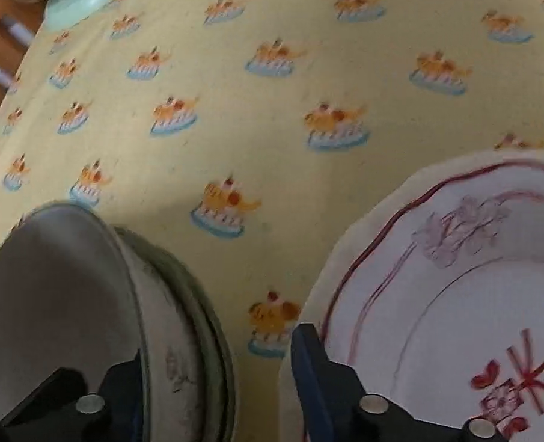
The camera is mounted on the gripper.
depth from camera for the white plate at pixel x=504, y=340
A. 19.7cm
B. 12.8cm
B. 12.8cm
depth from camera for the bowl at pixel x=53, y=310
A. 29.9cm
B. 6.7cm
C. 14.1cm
C. 14.1cm
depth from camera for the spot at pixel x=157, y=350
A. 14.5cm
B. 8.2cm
B. 8.2cm
